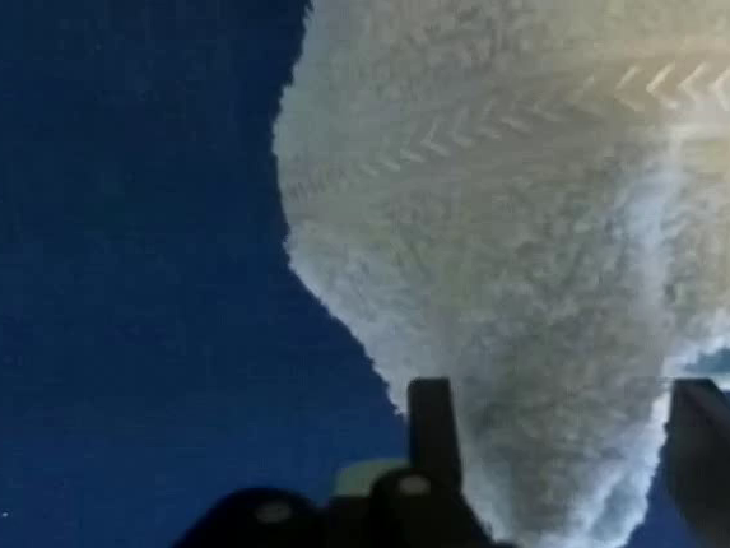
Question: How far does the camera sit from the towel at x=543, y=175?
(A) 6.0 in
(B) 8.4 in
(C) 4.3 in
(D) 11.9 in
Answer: (A)

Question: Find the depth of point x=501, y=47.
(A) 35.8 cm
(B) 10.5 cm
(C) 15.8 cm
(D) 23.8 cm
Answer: (C)

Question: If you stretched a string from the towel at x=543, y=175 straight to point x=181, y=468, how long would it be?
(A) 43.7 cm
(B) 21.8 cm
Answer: (B)

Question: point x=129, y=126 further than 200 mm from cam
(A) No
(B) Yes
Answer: (B)

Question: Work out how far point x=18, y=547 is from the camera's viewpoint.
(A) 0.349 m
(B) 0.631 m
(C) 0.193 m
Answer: (A)

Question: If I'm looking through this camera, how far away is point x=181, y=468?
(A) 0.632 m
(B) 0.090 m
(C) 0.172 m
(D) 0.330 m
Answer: (D)

